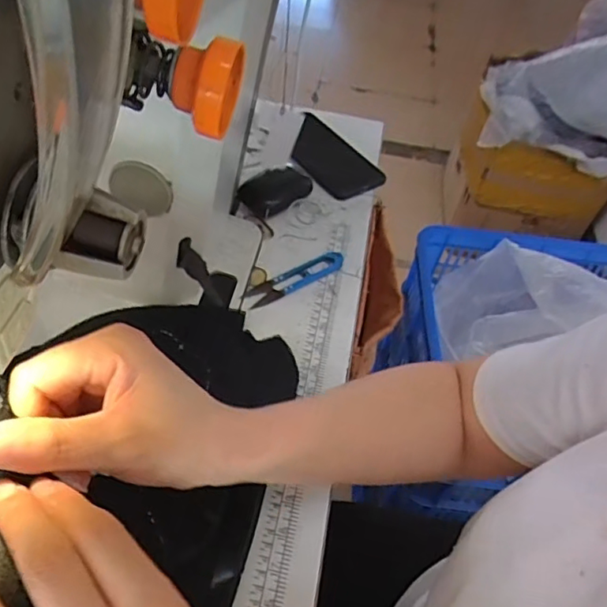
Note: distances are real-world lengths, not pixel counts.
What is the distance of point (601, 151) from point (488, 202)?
1.289 feet

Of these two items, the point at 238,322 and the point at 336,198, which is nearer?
the point at 238,322

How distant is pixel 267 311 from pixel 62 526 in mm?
363

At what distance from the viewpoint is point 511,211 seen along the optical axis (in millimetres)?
2106

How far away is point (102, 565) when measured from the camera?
0.579 feet

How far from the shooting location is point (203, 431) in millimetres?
246

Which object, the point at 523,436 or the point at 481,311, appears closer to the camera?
the point at 523,436

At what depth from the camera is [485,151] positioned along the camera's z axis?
6.580 feet

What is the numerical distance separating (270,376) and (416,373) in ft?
0.424

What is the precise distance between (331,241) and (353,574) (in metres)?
0.384

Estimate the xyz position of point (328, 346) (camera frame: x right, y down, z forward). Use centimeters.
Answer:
(2.3, 4.2, 52.1)

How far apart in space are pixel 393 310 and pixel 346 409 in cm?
32.7

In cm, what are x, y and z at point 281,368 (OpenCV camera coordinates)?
(-2.0, 5.8, 48.8)

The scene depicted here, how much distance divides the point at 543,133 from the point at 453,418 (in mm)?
1800

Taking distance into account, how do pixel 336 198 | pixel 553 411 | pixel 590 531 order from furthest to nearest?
pixel 336 198 > pixel 553 411 > pixel 590 531

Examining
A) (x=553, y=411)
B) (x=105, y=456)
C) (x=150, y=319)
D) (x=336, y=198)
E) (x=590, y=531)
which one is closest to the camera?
(x=105, y=456)

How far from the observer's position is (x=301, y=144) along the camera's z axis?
728 mm

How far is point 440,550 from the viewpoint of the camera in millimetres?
618

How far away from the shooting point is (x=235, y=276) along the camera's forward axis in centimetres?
57.1

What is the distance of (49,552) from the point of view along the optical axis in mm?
174

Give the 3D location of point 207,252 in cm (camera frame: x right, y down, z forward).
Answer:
(-10.0, -5.2, 56.8)

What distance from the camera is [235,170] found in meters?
0.631

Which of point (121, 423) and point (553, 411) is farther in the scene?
point (553, 411)
